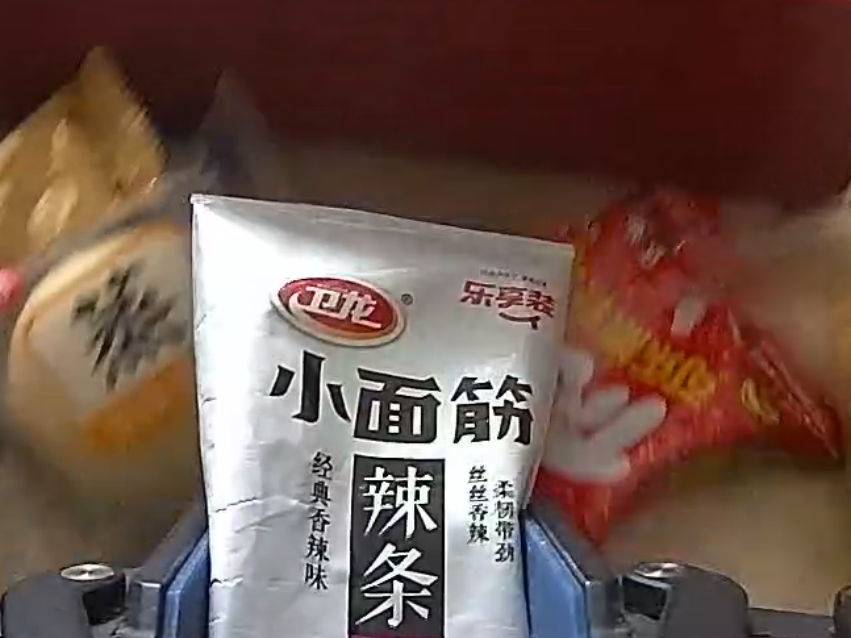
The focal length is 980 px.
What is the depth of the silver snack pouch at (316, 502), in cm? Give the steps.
Real size ≈ 4.0 cm
Opposite edges: (207, 497), (520, 513)
Size in the image = √((520 − 207)² + (513 − 497)²) = 313 px
Distance = focal length × real size / size in the image = 980 × 4.0 / 313 = 12.5 cm
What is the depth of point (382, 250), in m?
0.135
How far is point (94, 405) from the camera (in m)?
0.184
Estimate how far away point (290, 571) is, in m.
0.119
